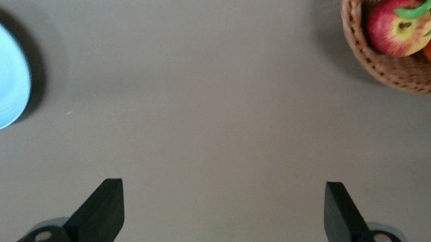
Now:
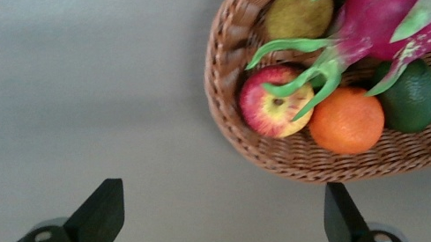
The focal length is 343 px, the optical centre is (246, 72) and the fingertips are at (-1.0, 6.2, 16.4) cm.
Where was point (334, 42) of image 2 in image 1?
out of view
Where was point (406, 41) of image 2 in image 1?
out of view
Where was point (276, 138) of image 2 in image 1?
[401, 57]
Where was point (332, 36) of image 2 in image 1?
out of view
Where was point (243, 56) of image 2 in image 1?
out of view
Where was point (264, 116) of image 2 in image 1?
[393, 37]
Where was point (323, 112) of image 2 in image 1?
out of view
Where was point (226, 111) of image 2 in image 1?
[359, 36]
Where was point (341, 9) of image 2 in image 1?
out of view
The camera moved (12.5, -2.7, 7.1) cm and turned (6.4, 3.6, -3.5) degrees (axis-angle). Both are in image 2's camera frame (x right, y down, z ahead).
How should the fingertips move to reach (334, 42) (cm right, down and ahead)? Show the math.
Same point in image 1: out of view, so can't triangulate
Depth by eye ≈ 30.2 cm
Right of the camera = (x - centre x) * depth / focal length = (334 - 246) * 30.2 / 343 = 7.7 cm
Down from the camera = (y - centre y) * depth / focal length = (42 - 72) * 30.2 / 343 = -2.6 cm
From the fingertips = (right, down, depth) - fingertips = (7.7, -2.6, 30.2) - (-1.0, 6.2, 16.4) = (8.7, -8.8, 13.8) cm
Between the fingers? no
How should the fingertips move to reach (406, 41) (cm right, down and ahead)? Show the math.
Same point in image 1: out of view, so can't triangulate
Depth by eye ≈ 28.1 cm
Right of the camera ≈ 13.3 cm
Down from the camera ≈ -2.5 cm
From the fingertips = (right, down, depth) - fingertips = (13.3, -2.5, 28.1) - (-1.0, 6.2, 16.4) = (14.3, -8.7, 11.7) cm
Between the fingers? no
